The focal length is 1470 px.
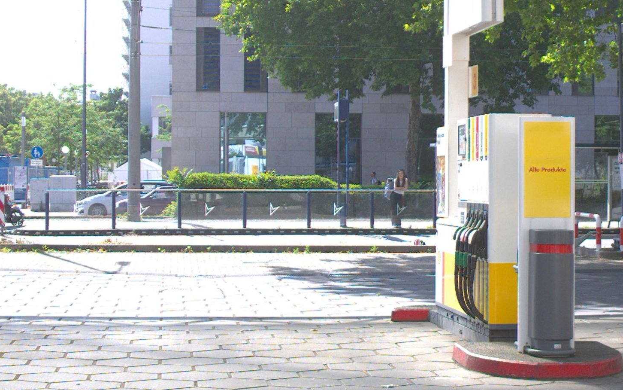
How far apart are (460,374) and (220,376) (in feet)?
5.73

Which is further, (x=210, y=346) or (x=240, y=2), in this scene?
(x=240, y=2)

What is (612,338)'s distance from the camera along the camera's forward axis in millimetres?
13354

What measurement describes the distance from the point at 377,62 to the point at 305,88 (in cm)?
553

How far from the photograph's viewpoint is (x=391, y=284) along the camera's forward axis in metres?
20.5

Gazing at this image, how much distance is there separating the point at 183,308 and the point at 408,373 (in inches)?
226

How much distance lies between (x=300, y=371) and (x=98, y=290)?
27.0 feet

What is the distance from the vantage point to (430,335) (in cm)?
1338

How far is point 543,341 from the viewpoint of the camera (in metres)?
10.9

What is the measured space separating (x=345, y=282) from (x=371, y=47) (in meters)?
42.7

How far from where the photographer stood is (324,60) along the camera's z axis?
62951 mm

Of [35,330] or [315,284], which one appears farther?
[315,284]

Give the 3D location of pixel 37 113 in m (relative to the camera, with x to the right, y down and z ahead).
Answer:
(-13.34, -3.97, 71.97)

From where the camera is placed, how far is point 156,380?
10510 mm

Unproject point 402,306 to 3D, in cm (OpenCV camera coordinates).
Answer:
(104, 127, 1691)

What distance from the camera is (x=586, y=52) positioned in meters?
35.7

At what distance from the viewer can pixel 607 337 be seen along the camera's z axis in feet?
44.6

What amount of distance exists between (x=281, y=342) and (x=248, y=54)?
65.0 m

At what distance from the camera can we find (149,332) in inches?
542

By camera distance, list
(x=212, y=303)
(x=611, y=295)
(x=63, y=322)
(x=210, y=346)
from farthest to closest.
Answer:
(x=611, y=295) > (x=212, y=303) > (x=63, y=322) > (x=210, y=346)

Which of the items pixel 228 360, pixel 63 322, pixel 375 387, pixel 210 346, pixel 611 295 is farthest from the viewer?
pixel 611 295

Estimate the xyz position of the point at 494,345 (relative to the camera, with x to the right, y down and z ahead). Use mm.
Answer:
(1446, 1178, 11626)
